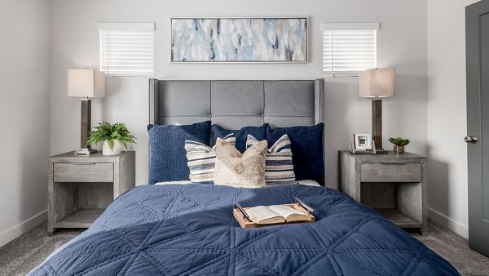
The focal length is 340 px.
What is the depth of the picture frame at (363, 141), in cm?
321.3
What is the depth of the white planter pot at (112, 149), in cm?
312.9
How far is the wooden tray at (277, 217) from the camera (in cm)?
152.1
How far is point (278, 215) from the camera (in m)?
1.511
